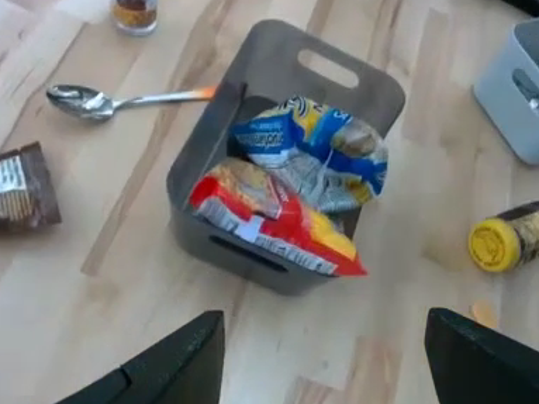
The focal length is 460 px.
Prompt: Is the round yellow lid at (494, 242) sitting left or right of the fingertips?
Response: right

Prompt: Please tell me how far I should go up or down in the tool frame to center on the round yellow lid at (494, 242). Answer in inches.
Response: down: 3.1 inches

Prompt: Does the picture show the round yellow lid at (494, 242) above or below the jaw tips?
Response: above

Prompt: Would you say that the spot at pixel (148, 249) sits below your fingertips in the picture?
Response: no

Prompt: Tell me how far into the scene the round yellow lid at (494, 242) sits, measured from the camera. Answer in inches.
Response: approximately 16.0 inches

